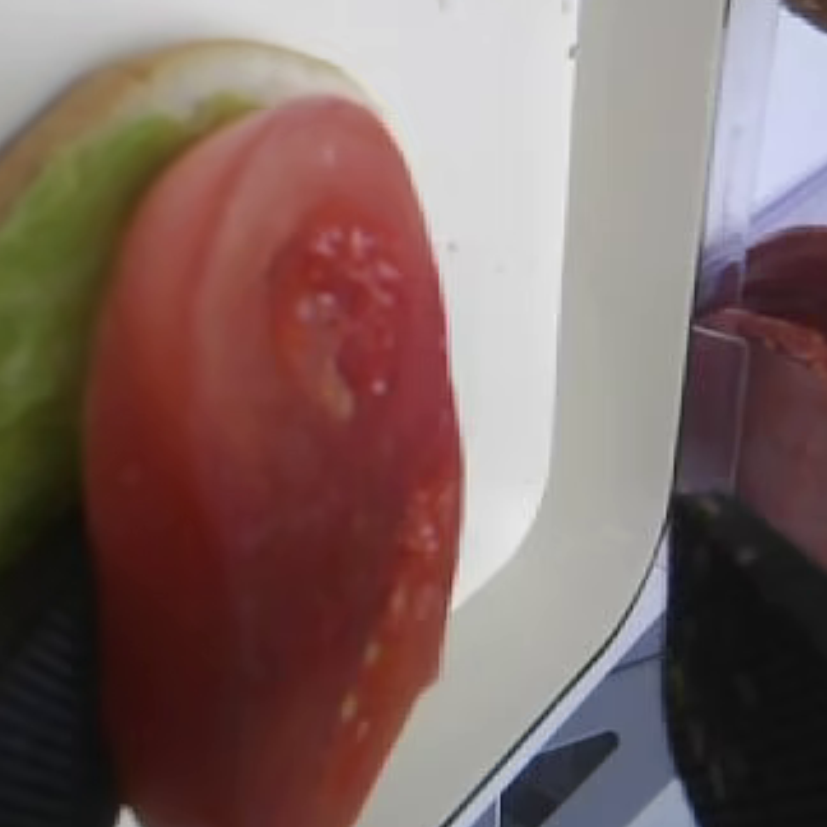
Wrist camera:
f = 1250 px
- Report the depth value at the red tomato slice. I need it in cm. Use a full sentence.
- Looking through the camera, the red tomato slice is about 11.0 centimeters away.
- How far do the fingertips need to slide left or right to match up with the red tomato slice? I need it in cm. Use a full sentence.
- The TCP must translate sideways to align with the red tomato slice, by 1.2 centimeters left.
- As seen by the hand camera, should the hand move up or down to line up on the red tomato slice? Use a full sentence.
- In the wrist camera frame, the gripper points at the red tomato slice by going up.
